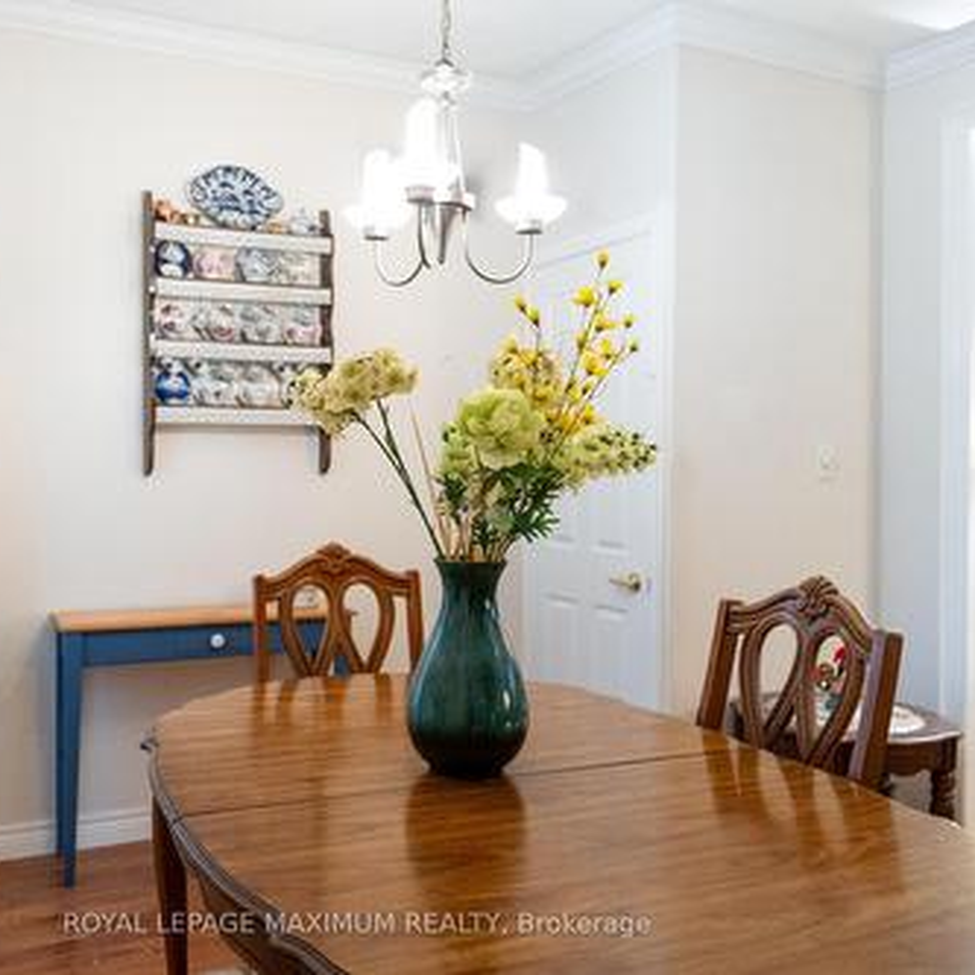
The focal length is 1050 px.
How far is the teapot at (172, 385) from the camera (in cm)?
353.9
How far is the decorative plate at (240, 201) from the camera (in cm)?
362.7
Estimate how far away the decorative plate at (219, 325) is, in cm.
359.6
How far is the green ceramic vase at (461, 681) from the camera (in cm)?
165.0
